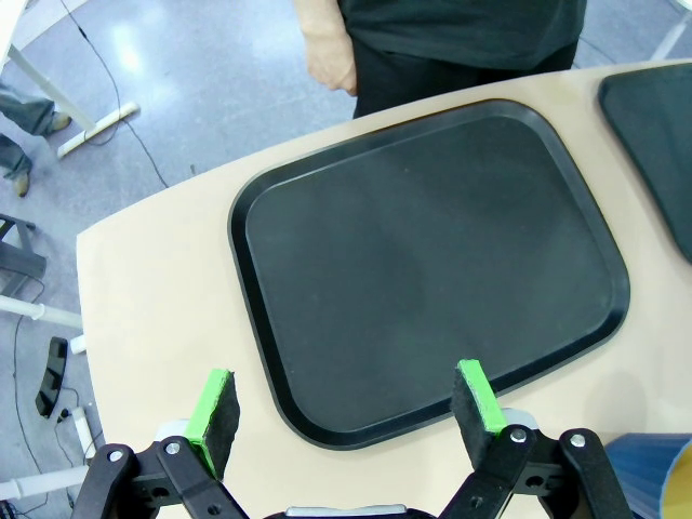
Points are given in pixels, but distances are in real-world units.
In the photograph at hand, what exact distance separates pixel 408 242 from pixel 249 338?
16.4cm

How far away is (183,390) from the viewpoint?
327mm

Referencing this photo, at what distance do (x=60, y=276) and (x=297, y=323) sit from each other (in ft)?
5.114

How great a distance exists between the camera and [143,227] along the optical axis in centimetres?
37.5

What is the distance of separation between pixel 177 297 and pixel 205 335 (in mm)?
48

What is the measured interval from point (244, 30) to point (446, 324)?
182.4 cm

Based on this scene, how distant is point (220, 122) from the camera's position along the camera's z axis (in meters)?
1.456

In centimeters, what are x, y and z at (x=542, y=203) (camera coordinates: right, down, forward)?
(19.0, -6.0, 34.2)

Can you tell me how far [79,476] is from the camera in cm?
95.4

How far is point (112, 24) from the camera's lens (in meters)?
1.784

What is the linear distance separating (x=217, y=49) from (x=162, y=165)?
0.649 m

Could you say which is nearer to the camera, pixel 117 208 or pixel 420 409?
pixel 420 409

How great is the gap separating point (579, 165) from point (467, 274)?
7.14 inches

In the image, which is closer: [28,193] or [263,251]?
[263,251]

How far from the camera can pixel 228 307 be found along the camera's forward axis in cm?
34.4

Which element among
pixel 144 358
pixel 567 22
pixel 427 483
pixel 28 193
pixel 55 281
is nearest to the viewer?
pixel 427 483

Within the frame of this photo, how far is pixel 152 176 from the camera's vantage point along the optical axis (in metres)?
1.422

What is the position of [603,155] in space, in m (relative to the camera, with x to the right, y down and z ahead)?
(0.286, -0.122, 0.355)

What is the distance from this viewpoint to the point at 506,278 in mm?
326

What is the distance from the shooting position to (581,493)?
0.069 m

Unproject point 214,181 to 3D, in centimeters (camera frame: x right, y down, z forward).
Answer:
(-13.4, -8.7, 38.1)

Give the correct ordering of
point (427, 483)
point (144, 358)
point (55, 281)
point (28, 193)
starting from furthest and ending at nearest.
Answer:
point (28, 193)
point (55, 281)
point (144, 358)
point (427, 483)
